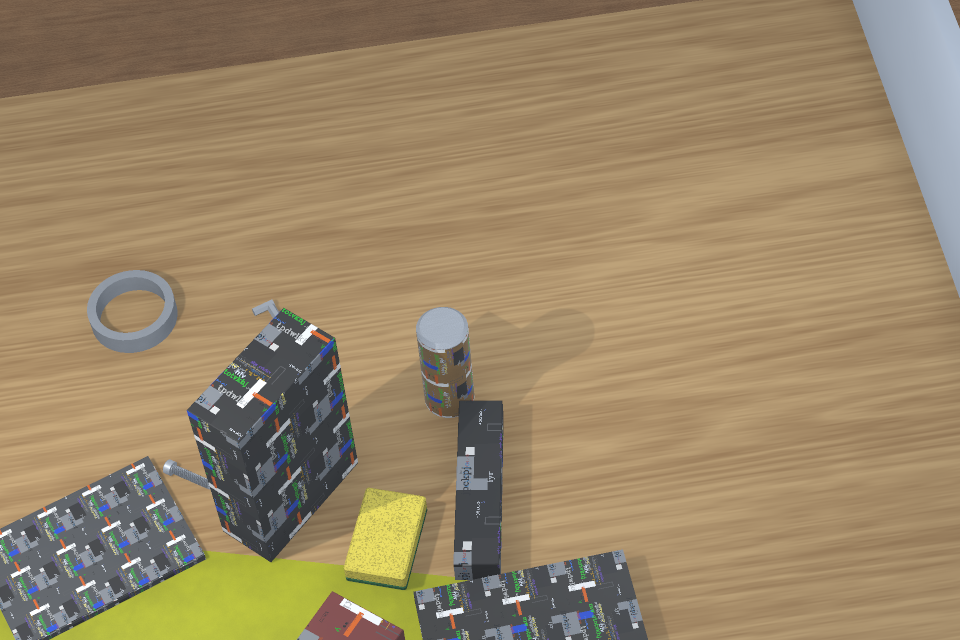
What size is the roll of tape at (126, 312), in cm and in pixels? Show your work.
Physical size ≈ 9.3 cm
Endpoints: (91, 325), (173, 297)
Size in pixels = √((173 − 91)² + (325 − 297)²) = 87 px
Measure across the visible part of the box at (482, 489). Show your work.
Physical size ≈ 4.6 cm
Endpoints: (456, 489), (501, 490)
Size in pixels = √((501 − 456)² + (490 − 489)²) = 45 px
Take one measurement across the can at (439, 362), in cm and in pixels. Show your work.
Physical size ≈ 5.1 cm
Endpoints: (420, 364), (470, 360)
Size in pixels = √((470 − 420)² + (364 − 360)²) = 50 px
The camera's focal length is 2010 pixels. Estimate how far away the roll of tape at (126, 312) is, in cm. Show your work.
Depth = focal length × physical size ÷ size in pixels = 2010 × 9.3 ÷ 87 = 214.9 cm
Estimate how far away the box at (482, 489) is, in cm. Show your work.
Depth = focal length × physical size ÷ size in pixels = 2010 × 4.6 ÷ 45 = 205.5 cm
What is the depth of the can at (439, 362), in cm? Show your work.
Depth = focal length × physical size ÷ size in pixels = 2010 × 5.1 ÷ 50 = 205.0 cm
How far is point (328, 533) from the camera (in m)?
2.045
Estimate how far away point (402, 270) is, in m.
2.239
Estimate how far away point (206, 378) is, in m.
2.166
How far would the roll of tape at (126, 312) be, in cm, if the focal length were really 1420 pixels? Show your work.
Depth = focal length × physical size ÷ size in pixels = 1420 × 9.3 ÷ 87 = 151.8 cm
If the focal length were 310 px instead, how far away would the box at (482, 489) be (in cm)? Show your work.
Depth = focal length × physical size ÷ size in pixels = 310 × 4.6 ÷ 45 = 31.7 cm
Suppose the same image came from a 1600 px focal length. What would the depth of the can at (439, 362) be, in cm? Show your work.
Depth = focal length × physical size ÷ size in pixels = 1600 × 5.1 ÷ 50 = 163.2 cm
